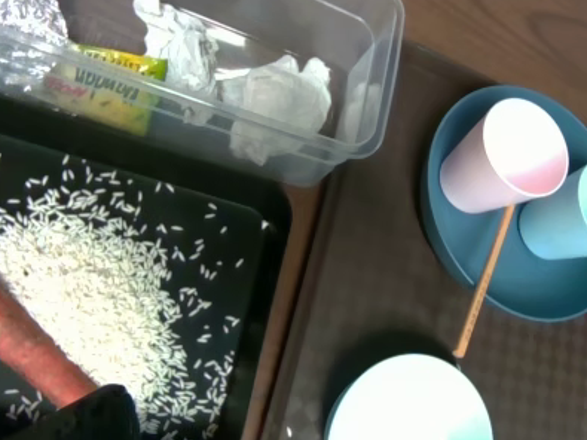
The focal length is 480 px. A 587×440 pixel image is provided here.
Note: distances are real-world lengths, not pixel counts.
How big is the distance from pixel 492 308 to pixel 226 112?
269 mm

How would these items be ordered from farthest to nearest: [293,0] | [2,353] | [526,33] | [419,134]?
1. [526,33]
2. [419,134]
3. [293,0]
4. [2,353]

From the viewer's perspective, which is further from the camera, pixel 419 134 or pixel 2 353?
pixel 419 134

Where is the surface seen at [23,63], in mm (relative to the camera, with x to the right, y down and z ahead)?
(-144, -84, 284)

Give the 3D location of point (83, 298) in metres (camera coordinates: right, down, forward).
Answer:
(-0.129, 0.049, 0.319)

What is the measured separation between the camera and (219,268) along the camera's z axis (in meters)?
0.347

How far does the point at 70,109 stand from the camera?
33.3 cm

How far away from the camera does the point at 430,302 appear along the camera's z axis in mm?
379

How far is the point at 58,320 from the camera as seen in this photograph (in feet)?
1.016

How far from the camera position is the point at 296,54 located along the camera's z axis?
0.403 meters

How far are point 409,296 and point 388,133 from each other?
5.54 inches

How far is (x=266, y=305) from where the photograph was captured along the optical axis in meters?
0.340

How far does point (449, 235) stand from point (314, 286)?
12.6 centimetres

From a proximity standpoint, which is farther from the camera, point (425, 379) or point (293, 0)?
point (293, 0)

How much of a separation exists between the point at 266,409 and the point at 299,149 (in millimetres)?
176

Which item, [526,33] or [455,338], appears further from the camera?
[526,33]

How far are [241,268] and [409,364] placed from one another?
13.6 centimetres

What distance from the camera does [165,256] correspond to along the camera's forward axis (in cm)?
34.1

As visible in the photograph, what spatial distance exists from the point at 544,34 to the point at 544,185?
257 millimetres

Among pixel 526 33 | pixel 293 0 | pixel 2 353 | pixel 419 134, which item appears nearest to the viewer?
pixel 2 353

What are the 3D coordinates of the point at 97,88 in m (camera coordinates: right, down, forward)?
(-0.108, -0.073, 0.289)

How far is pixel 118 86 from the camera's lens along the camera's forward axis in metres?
0.279

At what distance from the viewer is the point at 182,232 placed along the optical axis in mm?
348
